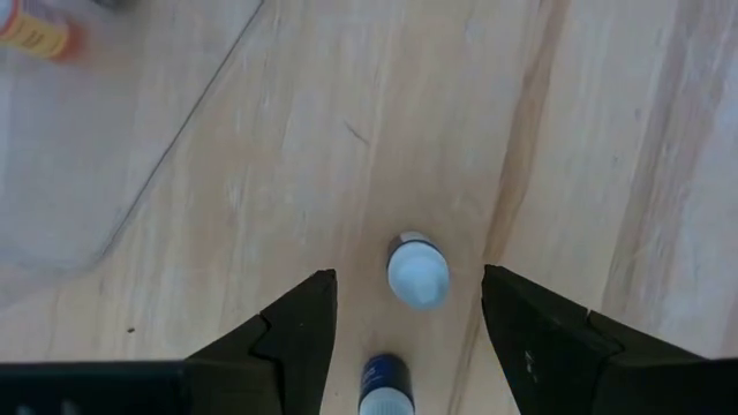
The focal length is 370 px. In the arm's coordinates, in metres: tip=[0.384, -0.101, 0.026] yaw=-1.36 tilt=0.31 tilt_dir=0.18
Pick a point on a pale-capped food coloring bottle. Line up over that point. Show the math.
Pale-capped food coloring bottle: at (416, 273)
Where the gripper would land: (406, 276)
Error right in the picture ≈ 0.002 m
Error up in the picture ≈ 0.003 m
Picture right, in the arm's axes = (cos(yaw), sin(yaw)) = (cos(-1.36), sin(-1.36)) = (0.209, -0.978)
Picture up, in the arm's axes = (-sin(yaw), cos(yaw)) = (0.978, 0.209)
Move = error right × picture right + error up × picture up = 0.002 × (0.209, -0.978) + 0.003 × (0.978, 0.209) = (0.003, -0.001) m
Target = tip + move = (0.384, -0.101) + (0.003, -0.001) = (0.387, -0.102) m
Distance to move = √(0.003² + (-0.001)²) = 0.003 m
Lined up already (within 0.02 m)? 0.003 < 0.02, so yes
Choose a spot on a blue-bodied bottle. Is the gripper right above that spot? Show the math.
Blue-bodied bottle: at (384, 386)
Where the gripper would land: (406, 276)
Error right in the picture ≈ -0.006 m
Error up in the picture ≈ -0.037 m
Picture right, in the arm's axes = (cos(yaw), sin(yaw)) = (cos(-1.36), sin(-1.36)) = (0.209, -0.978)
Picture up, in the arm's axes = (-sin(yaw), cos(yaw)) = (0.978, 0.209)
Move = error right × picture right + error up × picture up = -0.006 × (0.209, -0.978) + (-0.037) × (0.978, 0.209) = (-0.037, -0.002) m
Target = tip + move = (0.384, -0.101) + (-0.037, -0.002) = (0.347, -0.103) m
Distance to move = √((-0.037)² + (-0.002)²) = 0.037 m
Lined up (within 0.02 m)? 0.037 ≥ 0.02, so no
